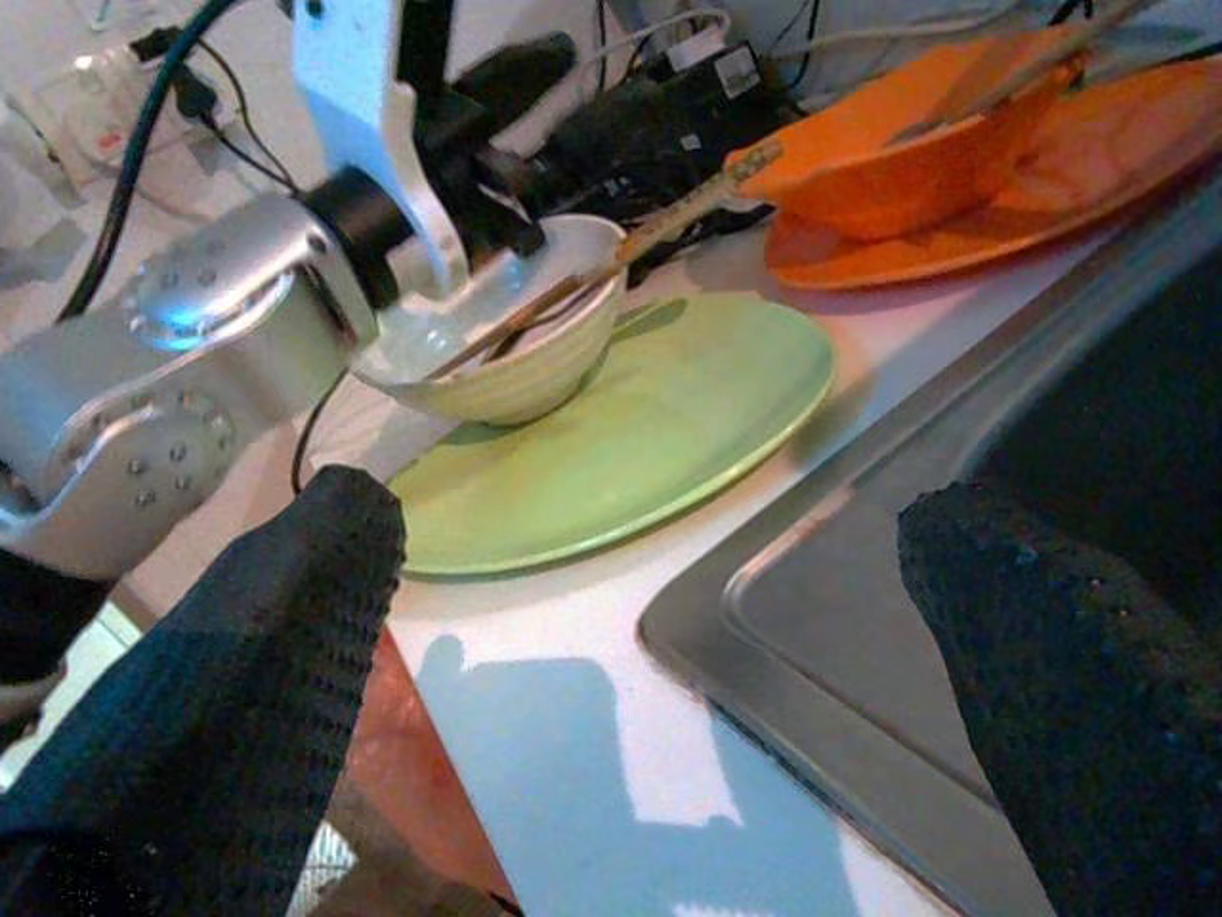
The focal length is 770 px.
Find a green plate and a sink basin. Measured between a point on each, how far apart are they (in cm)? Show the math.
Green plate: at (711, 381), depth ≈ 35.1 cm
Sink basin: at (795, 625), depth ≈ 21.0 cm
Difference across the image ≈ 7.9 cm
Depth difference = 35.1 − 21.0 = 14.1 cm
Distance = √(difference across the image² + depth difference²) = √(7.9² + 14.1²) = 16.2 cm
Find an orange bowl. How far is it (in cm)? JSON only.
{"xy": [837, 176], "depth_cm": 35.0}
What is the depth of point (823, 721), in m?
0.18
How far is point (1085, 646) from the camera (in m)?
0.07
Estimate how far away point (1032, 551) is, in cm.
7.7
